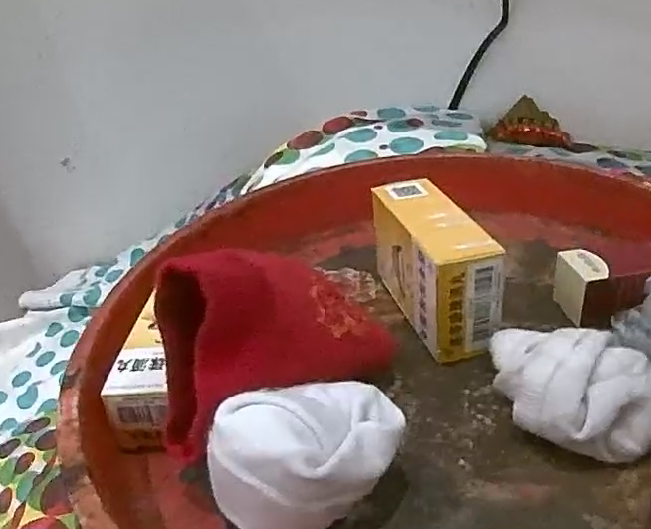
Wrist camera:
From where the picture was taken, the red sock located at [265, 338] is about twenty centimetres away.
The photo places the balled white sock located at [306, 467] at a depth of sixteen centimetres.
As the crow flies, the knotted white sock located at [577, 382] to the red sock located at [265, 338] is eleven centimetres.
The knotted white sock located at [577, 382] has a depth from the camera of twenty centimetres.
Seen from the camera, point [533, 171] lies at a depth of thirty-six centimetres.
